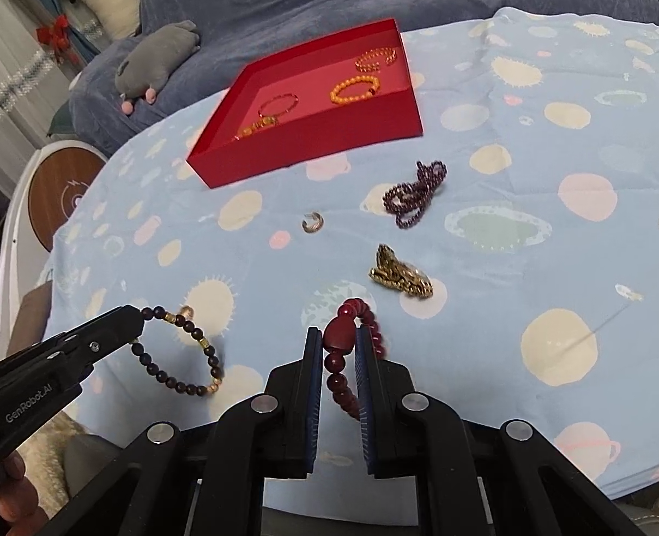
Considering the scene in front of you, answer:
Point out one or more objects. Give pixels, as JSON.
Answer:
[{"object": "dark bead bracelet", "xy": [180, 352]}]

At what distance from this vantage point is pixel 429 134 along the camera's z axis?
0.919ft

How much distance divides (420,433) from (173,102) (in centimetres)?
124.6

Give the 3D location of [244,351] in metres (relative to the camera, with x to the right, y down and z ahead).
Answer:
(-0.060, 0.059, 0.229)

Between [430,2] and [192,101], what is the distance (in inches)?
31.94

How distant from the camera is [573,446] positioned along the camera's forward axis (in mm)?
119

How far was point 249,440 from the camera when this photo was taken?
0.064 meters

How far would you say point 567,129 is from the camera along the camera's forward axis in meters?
0.222

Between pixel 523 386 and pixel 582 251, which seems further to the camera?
pixel 582 251

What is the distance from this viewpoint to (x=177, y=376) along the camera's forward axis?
0.785 ft

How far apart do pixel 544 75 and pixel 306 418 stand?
0.395 metres

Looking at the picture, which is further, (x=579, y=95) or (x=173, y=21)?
(x=173, y=21)

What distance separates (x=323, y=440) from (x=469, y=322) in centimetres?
10.7

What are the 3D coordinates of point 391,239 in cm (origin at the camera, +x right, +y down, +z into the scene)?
(4.3, -2.0, 23.3)

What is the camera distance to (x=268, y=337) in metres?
0.228

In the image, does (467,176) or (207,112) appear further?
(207,112)

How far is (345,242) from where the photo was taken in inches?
9.76

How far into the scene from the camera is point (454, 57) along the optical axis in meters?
0.346
